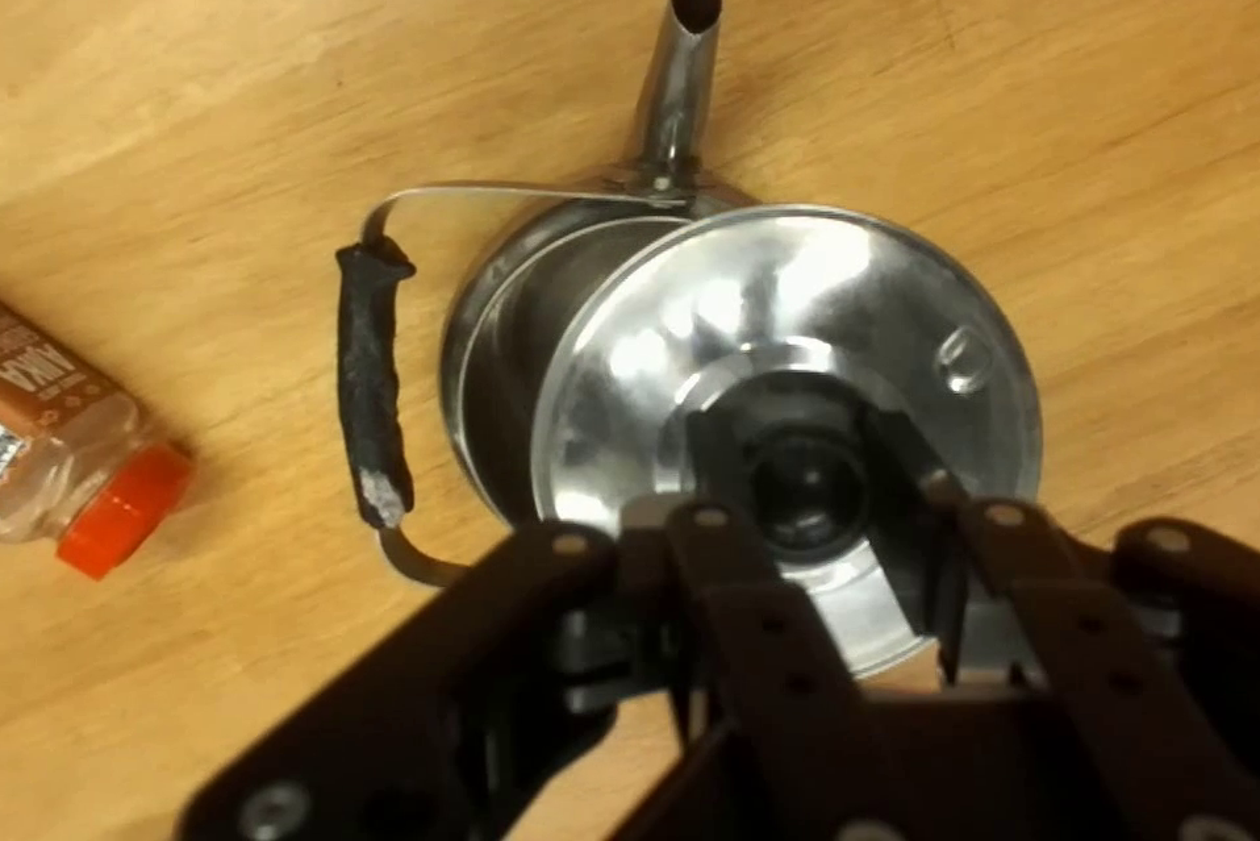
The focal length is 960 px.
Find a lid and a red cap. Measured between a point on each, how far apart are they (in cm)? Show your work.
Lid: at (785, 290), depth ~ 16.8 cm
Red cap: at (125, 513), depth ~ 27.2 cm
Gap in the image plane ~ 17.9 cm
Depth gap = 27.2 - 16.8 = 10.4 cm
Distance = sqrt(gap in the image plane**2 + depth gap**2) = sqrt(17.9**2 + 10.4**2) = 20.7 cm
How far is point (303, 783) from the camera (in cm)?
8.1
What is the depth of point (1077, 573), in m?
0.113
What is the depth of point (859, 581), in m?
0.170
